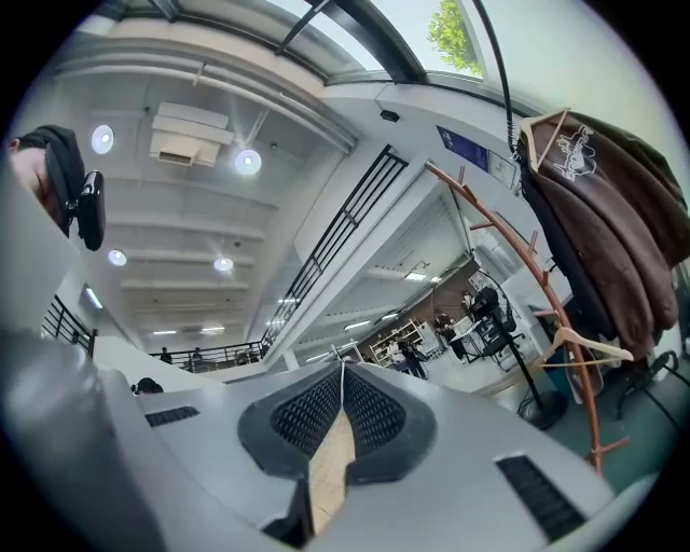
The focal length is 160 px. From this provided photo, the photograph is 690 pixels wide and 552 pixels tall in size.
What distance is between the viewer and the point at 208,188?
113.32 inches

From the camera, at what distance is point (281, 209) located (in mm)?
4322

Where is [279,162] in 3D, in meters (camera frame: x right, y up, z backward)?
(-1.543, 2.821, -3.267)

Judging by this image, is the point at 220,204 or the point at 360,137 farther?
the point at 220,204

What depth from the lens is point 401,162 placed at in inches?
88.59

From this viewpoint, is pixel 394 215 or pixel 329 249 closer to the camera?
pixel 394 215

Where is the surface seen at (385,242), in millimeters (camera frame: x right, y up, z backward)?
(600, 546, -2293)

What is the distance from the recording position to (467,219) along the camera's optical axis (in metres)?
2.755

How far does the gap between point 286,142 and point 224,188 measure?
5.902 feet

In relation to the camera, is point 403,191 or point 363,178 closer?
point 403,191

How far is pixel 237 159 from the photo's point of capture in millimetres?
2586

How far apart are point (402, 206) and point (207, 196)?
4.364 metres

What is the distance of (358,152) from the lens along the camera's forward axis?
306.4 cm

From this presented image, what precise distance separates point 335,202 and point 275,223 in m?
2.088

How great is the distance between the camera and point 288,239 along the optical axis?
4.541 m

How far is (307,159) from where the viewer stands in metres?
3.461

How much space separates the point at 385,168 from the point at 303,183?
239.7 cm
